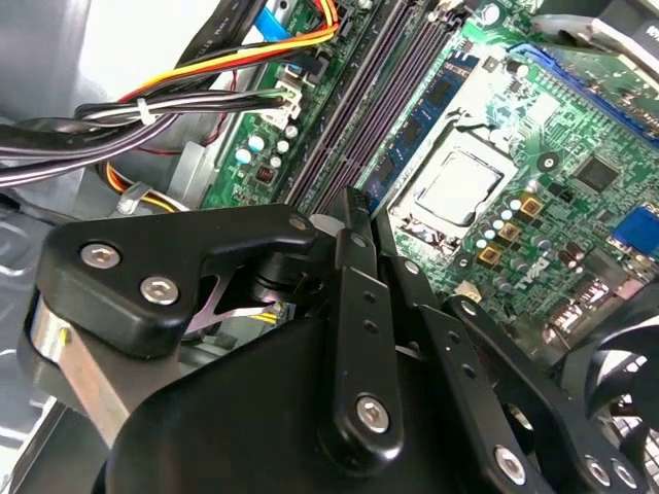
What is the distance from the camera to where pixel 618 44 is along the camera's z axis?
13.0 centimetres

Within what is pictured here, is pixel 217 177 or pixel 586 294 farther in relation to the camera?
pixel 586 294

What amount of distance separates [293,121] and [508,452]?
0.167m

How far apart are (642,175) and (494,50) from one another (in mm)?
117

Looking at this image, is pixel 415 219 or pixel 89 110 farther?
pixel 415 219

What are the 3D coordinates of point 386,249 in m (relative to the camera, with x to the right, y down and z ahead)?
(0.020, 0.002, 0.139)

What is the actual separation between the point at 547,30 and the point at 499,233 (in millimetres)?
108

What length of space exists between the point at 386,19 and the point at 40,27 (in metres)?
0.168

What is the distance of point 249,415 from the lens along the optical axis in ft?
0.212

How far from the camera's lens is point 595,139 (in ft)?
0.708

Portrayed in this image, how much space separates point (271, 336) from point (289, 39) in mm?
115

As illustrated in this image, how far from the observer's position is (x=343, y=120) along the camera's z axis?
0.202 metres

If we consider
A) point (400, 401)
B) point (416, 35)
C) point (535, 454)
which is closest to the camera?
point (400, 401)

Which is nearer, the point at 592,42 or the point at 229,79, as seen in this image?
the point at 592,42

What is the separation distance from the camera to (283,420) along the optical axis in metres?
0.066

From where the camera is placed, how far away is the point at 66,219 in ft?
0.522

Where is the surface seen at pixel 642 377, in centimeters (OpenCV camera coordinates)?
(14.7, 6.3, 18.9)

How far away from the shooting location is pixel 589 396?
0.697ft

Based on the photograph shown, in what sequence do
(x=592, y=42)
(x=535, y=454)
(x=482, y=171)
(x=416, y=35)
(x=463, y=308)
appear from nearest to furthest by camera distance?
1. (x=535, y=454)
2. (x=463, y=308)
3. (x=592, y=42)
4. (x=416, y=35)
5. (x=482, y=171)

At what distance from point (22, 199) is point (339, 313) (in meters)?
0.136

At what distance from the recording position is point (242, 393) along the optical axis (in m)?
0.068

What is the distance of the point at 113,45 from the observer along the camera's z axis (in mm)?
203

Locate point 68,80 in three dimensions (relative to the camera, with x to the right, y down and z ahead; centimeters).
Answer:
(-13.5, -8.5, 21.0)
